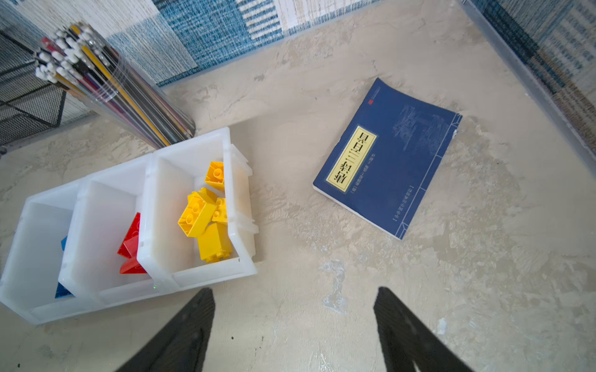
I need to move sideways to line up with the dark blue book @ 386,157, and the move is 130 mm right.
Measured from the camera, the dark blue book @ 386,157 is 288 mm away.
